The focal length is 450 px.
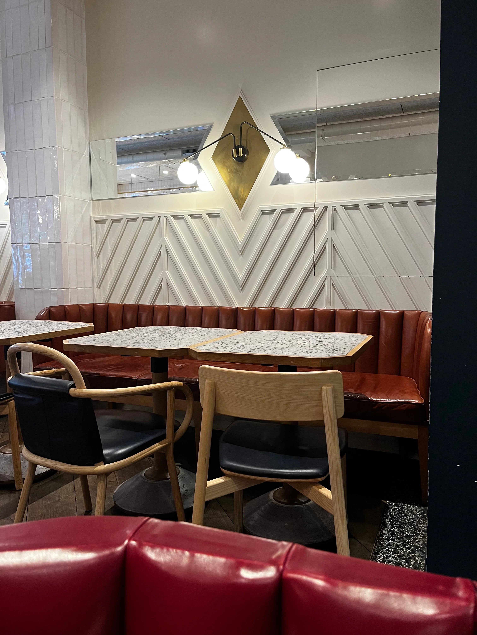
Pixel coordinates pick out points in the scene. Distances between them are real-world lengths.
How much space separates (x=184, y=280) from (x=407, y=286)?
1.84 meters

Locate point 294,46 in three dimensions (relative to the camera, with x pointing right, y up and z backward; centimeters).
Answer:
(43, 210, -353)

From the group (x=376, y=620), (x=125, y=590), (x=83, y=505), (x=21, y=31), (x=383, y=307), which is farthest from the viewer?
(x=21, y=31)

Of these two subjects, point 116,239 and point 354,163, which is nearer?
point 354,163

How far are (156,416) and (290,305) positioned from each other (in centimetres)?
188

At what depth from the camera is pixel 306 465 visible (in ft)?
4.93

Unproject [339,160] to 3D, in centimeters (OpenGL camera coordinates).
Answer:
(76, 118, -341)

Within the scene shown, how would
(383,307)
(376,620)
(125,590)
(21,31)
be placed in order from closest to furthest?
(376,620) → (125,590) → (383,307) → (21,31)

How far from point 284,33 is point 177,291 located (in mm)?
2235

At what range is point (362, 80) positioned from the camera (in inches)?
132

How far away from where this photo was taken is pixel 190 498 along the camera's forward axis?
2252 millimetres

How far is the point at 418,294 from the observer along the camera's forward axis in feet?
10.6

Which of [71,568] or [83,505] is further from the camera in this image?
[83,505]

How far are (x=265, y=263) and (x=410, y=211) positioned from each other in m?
1.15

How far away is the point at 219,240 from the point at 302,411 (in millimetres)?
2663

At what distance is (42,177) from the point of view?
160 inches

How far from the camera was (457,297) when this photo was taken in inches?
41.4

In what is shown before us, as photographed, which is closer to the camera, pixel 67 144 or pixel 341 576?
pixel 341 576

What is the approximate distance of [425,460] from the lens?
2.29 meters

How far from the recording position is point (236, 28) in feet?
12.1

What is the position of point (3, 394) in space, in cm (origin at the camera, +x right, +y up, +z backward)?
(-123, -40, -238)

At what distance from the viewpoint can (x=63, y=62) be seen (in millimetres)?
4004

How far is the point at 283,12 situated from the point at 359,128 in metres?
1.15
